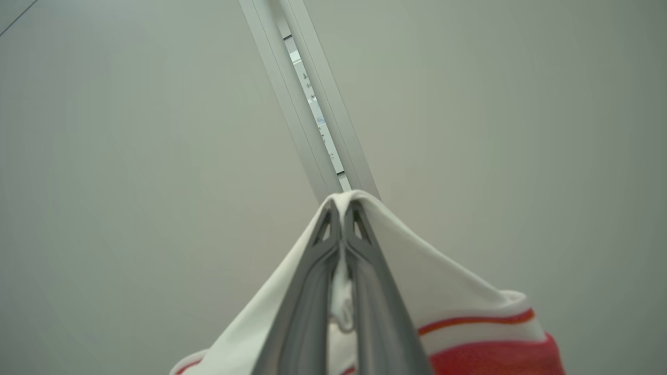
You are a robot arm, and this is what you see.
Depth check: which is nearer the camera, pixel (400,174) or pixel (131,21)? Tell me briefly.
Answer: Pixel (400,174), I think.
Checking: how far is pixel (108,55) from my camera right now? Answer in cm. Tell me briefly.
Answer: I'd estimate 41.6 centimetres.
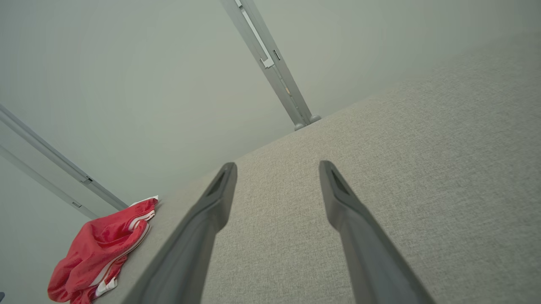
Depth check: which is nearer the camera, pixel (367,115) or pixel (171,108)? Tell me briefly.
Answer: Pixel (367,115), I think.
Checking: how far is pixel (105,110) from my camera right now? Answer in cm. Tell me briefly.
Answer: I'd estimate 78.9 centimetres.
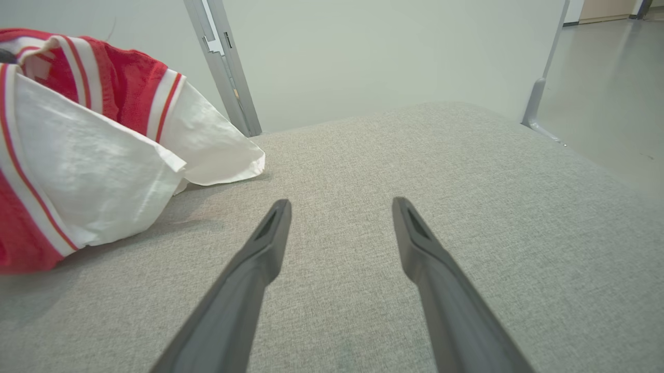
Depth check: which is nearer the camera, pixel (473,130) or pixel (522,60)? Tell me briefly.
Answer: Pixel (473,130), I think.
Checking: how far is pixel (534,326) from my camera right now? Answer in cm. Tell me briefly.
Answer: I'd estimate 16.0 centimetres.
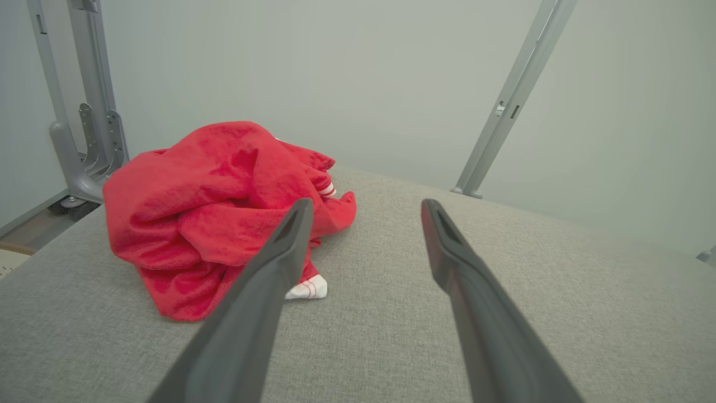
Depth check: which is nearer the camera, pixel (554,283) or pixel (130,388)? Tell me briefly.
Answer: Pixel (130,388), I think.
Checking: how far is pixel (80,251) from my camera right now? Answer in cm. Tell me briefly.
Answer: I'd estimate 23.4 centimetres.
